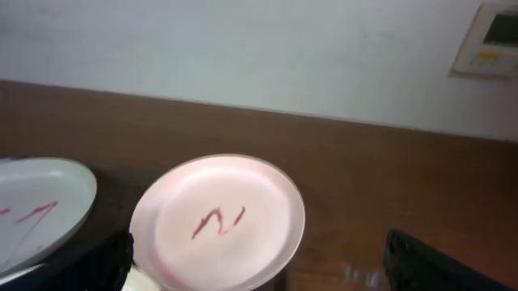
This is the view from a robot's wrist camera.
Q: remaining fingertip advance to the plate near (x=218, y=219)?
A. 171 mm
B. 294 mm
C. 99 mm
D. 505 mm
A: A
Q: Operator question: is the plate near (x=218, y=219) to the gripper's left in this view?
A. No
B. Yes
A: B
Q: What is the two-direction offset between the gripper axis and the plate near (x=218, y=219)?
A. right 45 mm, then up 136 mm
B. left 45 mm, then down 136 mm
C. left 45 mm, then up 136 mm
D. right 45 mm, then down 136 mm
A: B
